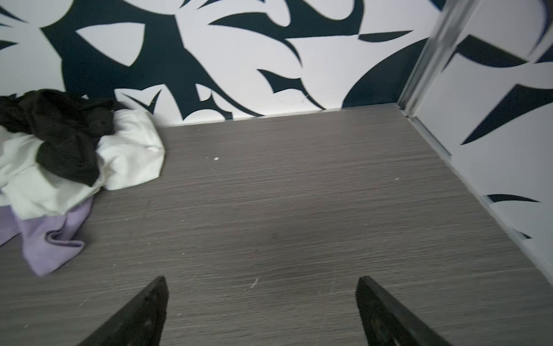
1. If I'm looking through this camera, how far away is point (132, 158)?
32.1 centimetres.
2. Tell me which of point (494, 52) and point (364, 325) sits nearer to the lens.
Point (364, 325).
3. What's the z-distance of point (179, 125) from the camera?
47.3 centimetres.
